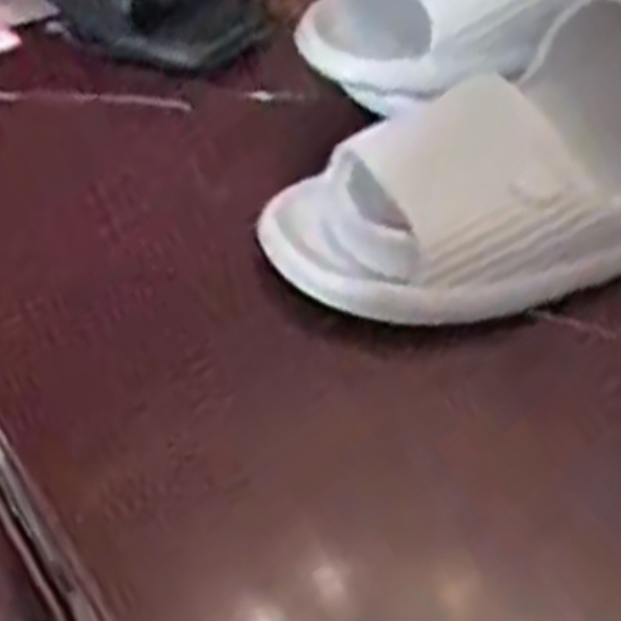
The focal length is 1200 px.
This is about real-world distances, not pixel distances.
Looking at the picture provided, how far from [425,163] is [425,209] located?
2.5 centimetres

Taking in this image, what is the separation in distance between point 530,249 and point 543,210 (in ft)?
0.06

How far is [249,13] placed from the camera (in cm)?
86.4

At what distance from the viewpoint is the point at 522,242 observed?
54.4cm

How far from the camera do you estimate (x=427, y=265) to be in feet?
1.76

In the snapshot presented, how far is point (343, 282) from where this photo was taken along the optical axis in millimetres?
544

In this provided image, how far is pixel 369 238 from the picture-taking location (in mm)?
556

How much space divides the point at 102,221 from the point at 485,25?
0.45 m

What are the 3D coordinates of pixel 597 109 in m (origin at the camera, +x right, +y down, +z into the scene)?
(0.134, -0.093, 0.583)

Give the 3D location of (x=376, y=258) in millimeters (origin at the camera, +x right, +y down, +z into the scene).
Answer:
(30, -23, 550)

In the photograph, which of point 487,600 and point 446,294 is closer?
point 446,294

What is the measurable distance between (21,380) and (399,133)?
0.61 m

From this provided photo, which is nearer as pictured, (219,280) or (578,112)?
(578,112)

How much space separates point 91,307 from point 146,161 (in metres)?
0.18

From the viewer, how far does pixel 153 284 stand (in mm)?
1067

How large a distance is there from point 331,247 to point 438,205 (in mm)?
52

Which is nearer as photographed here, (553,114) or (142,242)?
(553,114)

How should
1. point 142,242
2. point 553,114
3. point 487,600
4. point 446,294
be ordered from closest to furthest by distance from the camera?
point 446,294, point 553,114, point 142,242, point 487,600

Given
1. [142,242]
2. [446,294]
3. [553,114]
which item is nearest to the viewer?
[446,294]

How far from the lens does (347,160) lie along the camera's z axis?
579 mm

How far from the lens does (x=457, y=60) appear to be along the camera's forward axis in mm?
613

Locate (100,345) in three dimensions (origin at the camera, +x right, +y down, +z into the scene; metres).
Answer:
(-0.193, 0.032, 1.097)

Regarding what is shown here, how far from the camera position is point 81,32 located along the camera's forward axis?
29.32 inches
